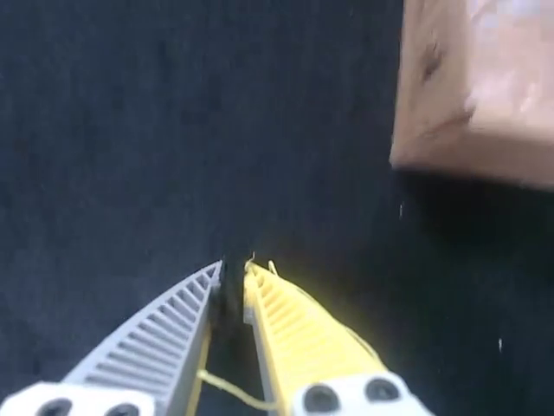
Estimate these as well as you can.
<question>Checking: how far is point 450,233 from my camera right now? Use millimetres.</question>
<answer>144 millimetres</answer>
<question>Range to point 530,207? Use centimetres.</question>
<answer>14.7 centimetres</answer>
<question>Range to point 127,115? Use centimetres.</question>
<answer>14.4 centimetres</answer>
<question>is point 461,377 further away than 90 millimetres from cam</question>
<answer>Yes</answer>
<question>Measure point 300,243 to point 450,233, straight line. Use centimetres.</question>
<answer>5.5 centimetres</answer>
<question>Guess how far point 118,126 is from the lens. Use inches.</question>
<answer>5.6 inches</answer>
